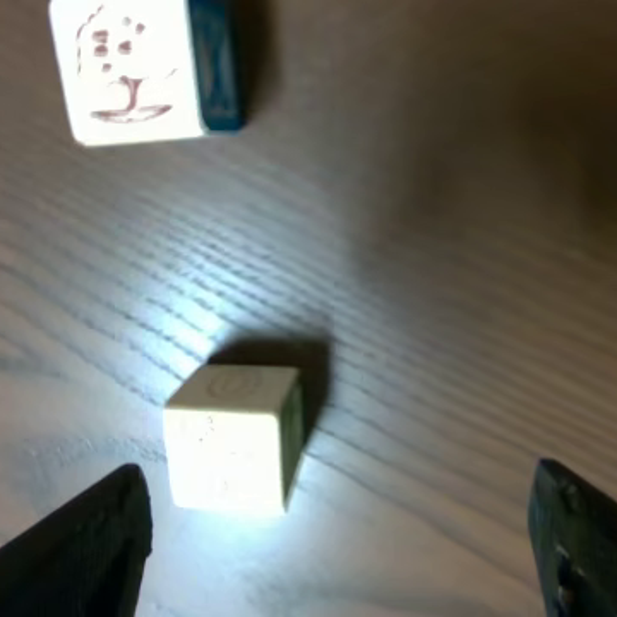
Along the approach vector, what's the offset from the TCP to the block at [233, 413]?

Approx. 1.7 inches.

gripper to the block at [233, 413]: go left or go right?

That's left.

